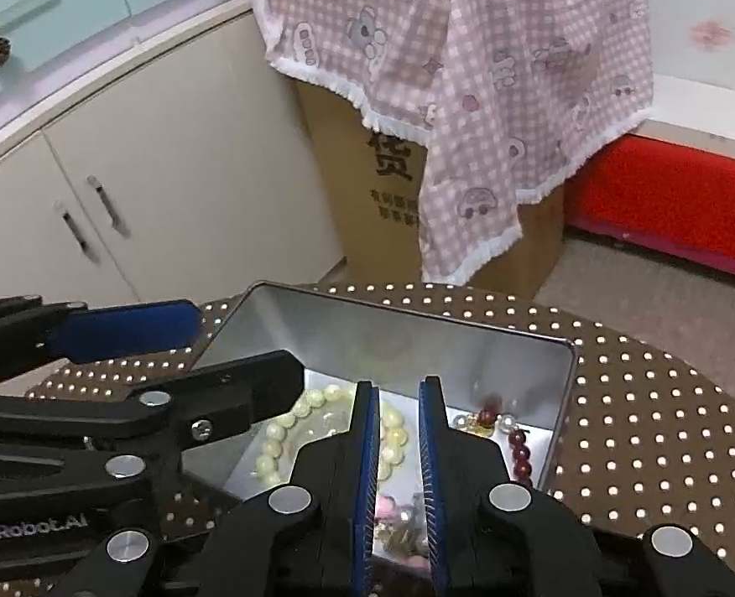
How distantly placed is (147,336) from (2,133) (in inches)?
28.93

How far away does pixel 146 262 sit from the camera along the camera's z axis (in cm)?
88.6

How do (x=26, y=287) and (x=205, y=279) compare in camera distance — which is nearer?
(x=26, y=287)

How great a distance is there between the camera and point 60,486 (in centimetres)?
7.3

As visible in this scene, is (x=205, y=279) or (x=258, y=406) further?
(x=205, y=279)

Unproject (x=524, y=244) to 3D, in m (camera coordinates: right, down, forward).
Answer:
(0.341, -0.116, 1.086)

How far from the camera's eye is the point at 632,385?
22.6cm

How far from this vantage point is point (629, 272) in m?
1.205

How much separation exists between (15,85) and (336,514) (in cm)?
90.8

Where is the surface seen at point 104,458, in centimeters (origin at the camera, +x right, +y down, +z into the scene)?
(-4.8, 2.9, 8.3)

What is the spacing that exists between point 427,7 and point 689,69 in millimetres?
906

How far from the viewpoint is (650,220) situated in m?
1.099

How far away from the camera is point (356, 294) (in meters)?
0.312

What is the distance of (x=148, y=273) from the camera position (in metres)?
0.896

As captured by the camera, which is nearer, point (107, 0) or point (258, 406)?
point (258, 406)

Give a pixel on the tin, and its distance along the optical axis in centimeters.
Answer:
(534,389), 20.0 centimeters

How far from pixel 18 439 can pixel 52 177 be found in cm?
77.1

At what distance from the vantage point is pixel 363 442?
0.097 metres
